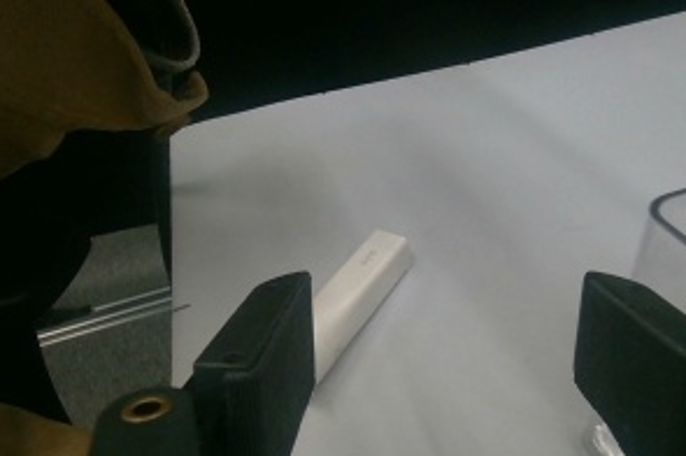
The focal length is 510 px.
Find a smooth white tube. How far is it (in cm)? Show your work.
Location: (356, 289)
Edge pixels: (328, 284), (368, 315)
Span in the image = √((368 − 328)² + (315 − 284)²) = 51 px
Actual span ≈ 2.2 cm
Distance = focal length × actual span ÷ span in the image = 510 × 2.2 ÷ 51 = 22.0 cm
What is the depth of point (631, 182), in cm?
29.2
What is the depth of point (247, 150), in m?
0.359
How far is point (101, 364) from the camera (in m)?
1.101
